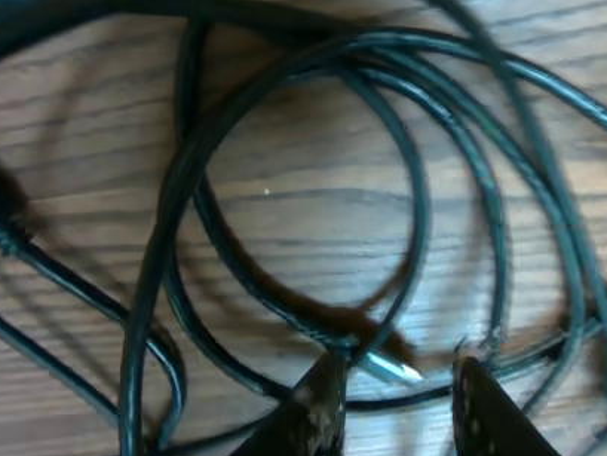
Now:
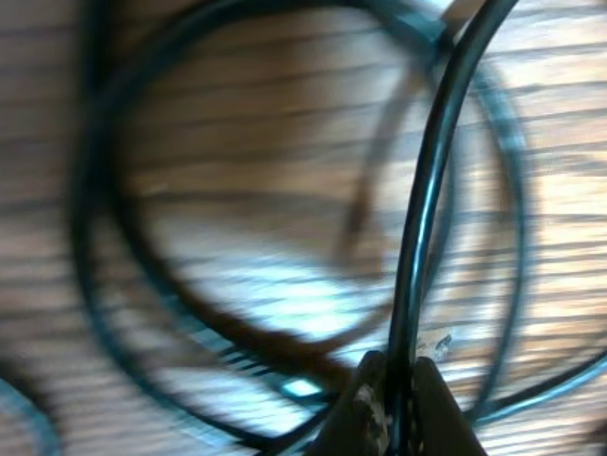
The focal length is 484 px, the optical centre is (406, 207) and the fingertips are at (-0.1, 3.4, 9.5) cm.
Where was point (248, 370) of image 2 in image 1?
[309, 335]
